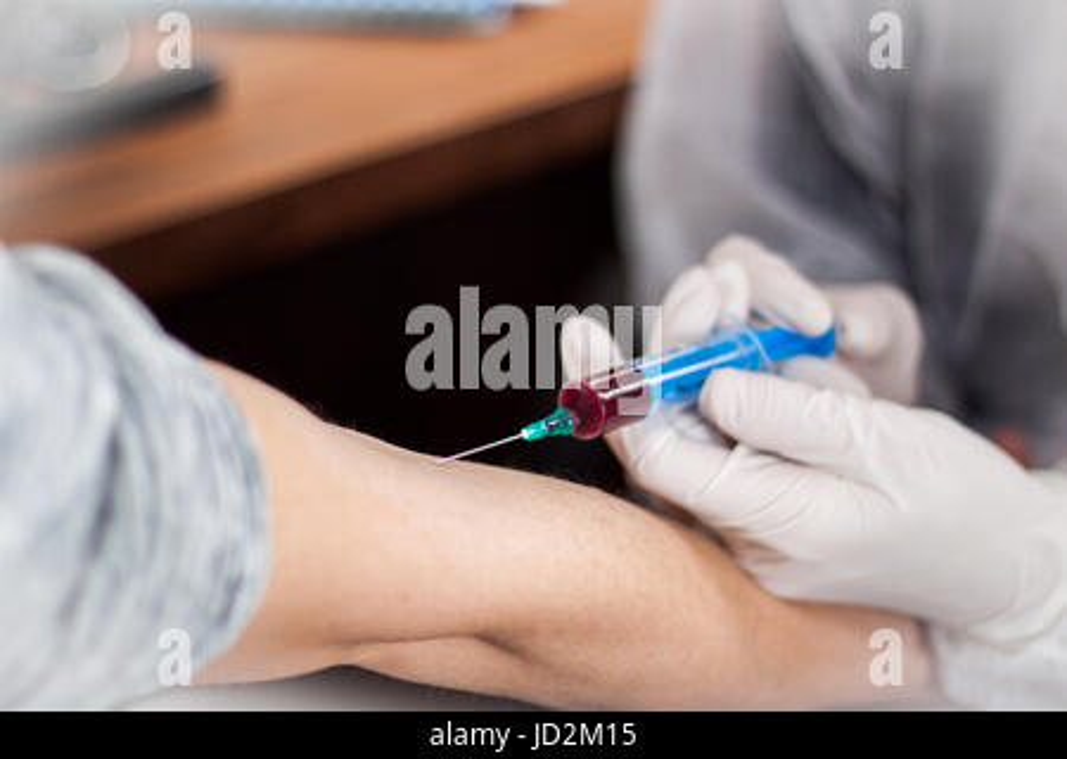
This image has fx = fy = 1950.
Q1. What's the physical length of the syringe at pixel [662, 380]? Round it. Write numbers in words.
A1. Thirteen centimetres

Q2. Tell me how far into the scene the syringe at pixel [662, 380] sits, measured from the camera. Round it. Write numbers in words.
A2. Sixty-two centimetres

